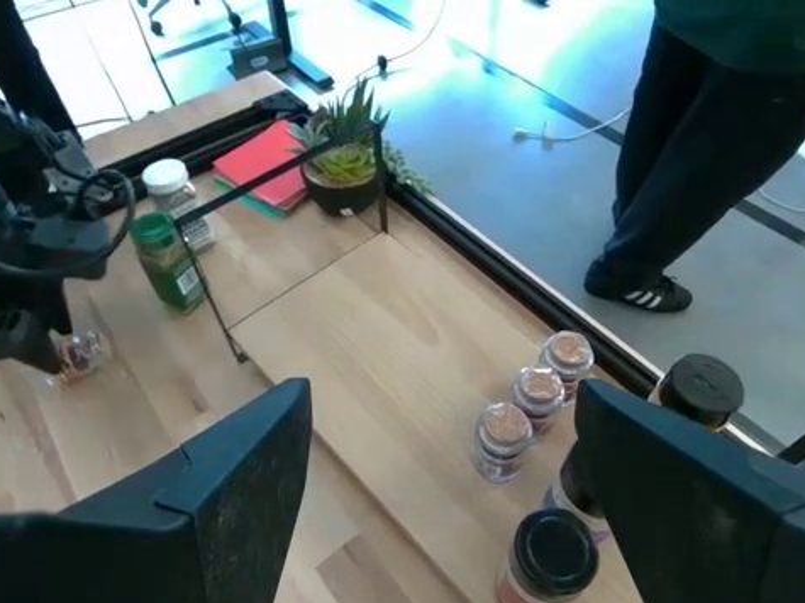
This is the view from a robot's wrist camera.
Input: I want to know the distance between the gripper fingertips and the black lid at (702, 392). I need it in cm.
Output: 28.8
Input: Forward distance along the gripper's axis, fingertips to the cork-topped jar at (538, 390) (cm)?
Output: 25.9
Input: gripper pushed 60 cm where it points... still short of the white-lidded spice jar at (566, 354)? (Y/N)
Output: N
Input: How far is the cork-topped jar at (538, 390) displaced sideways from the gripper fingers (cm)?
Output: right 9.3
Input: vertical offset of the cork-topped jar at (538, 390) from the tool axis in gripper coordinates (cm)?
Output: down 14.3
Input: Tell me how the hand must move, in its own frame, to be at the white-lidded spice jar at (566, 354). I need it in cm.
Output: right 12.1; down 12.7; forward 28.7
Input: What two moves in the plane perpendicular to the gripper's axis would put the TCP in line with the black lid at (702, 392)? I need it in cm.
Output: right 17.7; down 11.0
